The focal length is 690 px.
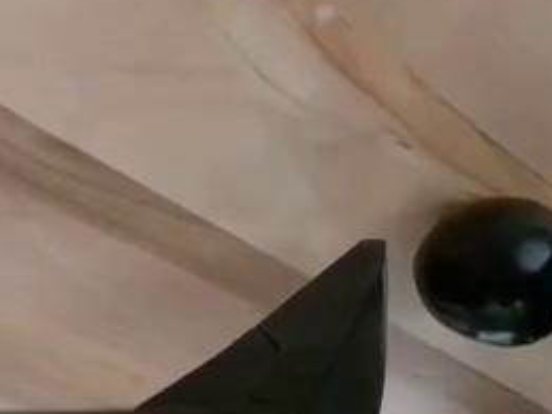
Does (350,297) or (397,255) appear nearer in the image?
(350,297)

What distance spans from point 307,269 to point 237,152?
0.030 metres

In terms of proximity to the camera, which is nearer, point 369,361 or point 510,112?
point 369,361

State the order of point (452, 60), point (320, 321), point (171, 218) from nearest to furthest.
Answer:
point (320, 321)
point (452, 60)
point (171, 218)

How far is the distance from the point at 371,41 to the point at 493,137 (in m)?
0.027

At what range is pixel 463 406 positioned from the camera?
15.9 centimetres

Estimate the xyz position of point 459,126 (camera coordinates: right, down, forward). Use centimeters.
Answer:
(3.0, -1.3, 10.9)

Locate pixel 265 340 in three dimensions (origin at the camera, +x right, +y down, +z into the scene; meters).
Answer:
(-0.001, 0.014, 0.075)

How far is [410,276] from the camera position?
0.131m

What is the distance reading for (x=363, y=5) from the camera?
3.81 inches

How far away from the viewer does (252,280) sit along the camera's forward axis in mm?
134

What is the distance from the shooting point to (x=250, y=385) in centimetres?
6.6

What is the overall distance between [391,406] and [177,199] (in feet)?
0.236

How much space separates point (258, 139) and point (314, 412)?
0.059 m

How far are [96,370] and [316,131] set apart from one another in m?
0.072

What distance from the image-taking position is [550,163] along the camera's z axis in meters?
0.113

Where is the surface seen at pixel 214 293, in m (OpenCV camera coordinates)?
(-0.011, 0.016, 0.136)

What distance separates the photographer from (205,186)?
0.121 meters

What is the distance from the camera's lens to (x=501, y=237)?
10.7cm

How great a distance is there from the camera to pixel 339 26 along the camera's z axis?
9.9 centimetres

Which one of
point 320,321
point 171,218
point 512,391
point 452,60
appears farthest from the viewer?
point 512,391

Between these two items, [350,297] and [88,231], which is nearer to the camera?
[350,297]
